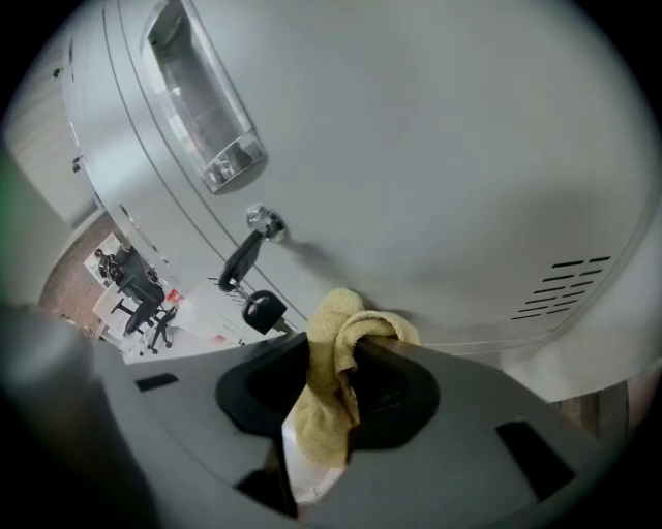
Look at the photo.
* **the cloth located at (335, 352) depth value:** 0.086 m
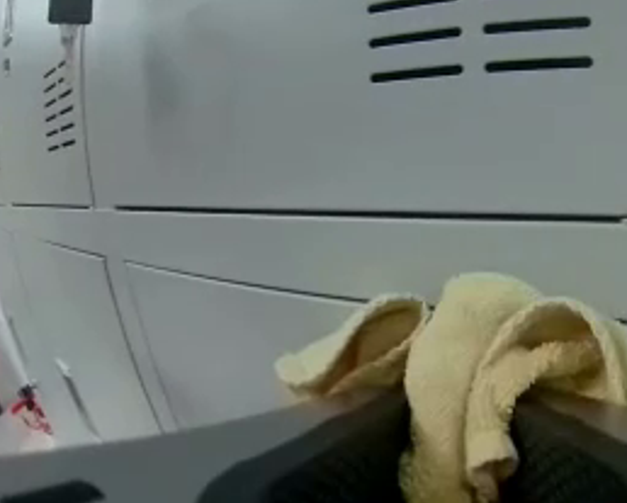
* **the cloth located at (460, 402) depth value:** 0.093 m
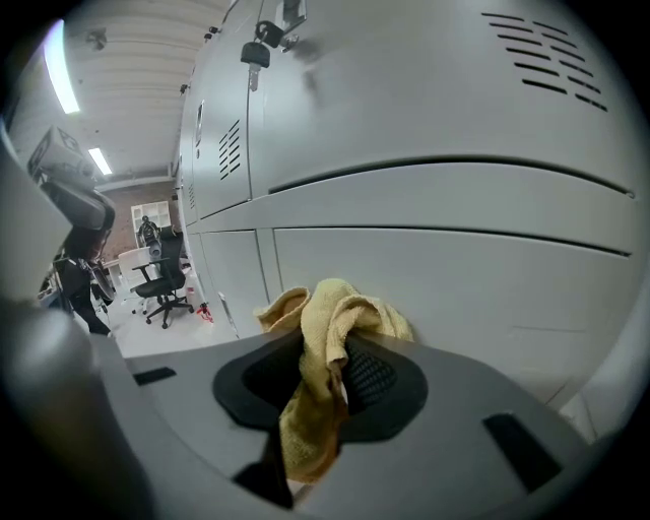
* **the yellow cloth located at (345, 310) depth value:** 0.101 m
